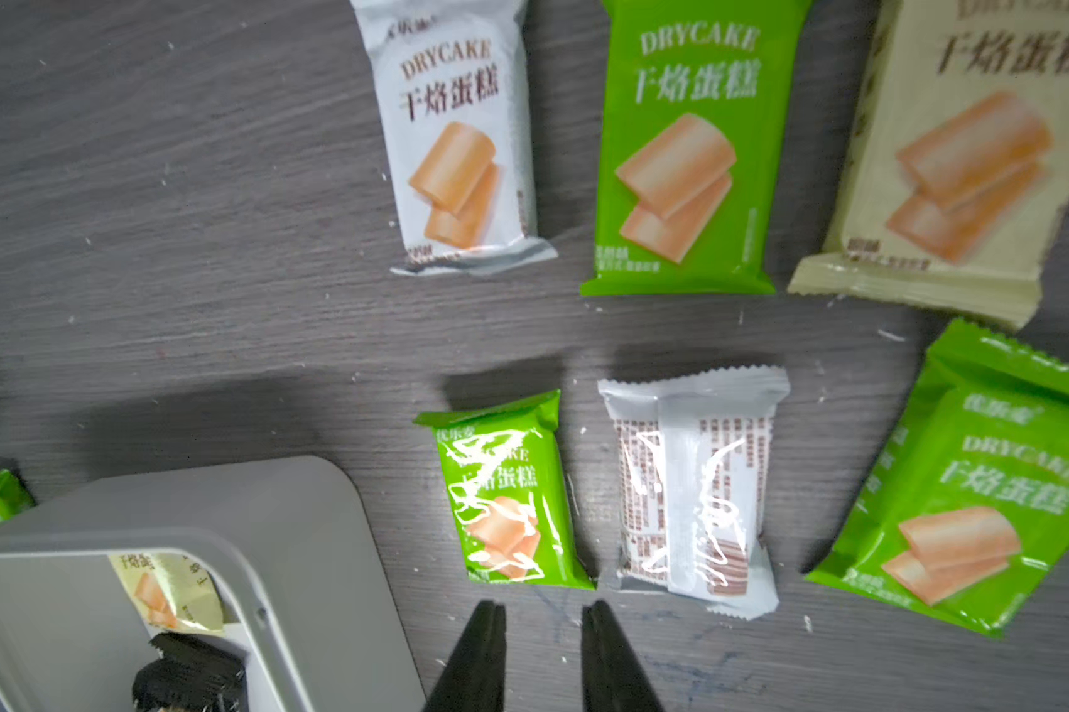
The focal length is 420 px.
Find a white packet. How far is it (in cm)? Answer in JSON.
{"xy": [444, 48], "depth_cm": 11.7}
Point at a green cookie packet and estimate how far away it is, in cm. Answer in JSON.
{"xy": [1014, 448], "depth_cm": 10.9}
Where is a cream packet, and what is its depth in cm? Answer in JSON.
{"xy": [989, 82], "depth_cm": 9.1}
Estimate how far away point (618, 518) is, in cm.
16.0
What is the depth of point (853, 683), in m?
0.154
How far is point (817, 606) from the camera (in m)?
0.149
